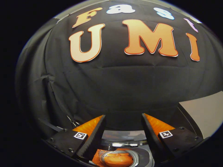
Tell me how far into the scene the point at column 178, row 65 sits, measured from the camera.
33.2 centimeters
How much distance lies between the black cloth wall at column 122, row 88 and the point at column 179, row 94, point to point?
43.0 centimeters
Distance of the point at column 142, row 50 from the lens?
36.1 centimeters
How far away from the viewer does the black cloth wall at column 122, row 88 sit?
45.7 centimeters
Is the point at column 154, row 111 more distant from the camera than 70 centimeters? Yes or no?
No
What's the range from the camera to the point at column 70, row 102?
64.7 centimeters
